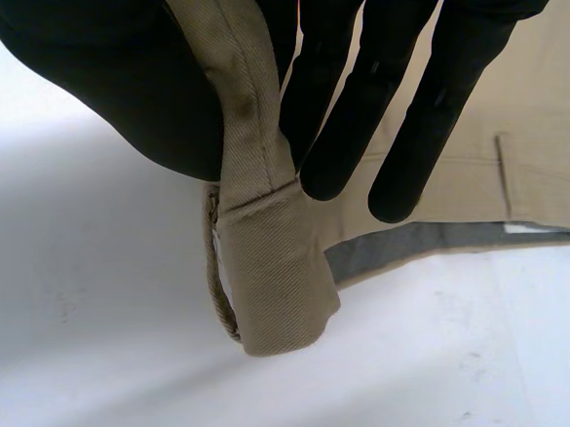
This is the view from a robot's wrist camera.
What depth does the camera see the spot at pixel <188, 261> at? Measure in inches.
The depth is 6.9 inches.

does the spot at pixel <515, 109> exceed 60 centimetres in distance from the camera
no

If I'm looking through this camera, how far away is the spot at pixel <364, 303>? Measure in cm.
Estimated at 20.8 centimetres.

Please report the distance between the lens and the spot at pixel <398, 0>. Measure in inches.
Roughly 4.3 inches.

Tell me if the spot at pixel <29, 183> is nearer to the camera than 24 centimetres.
yes

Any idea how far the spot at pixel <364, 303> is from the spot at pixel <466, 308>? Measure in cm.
Best guess: 7.3 centimetres.

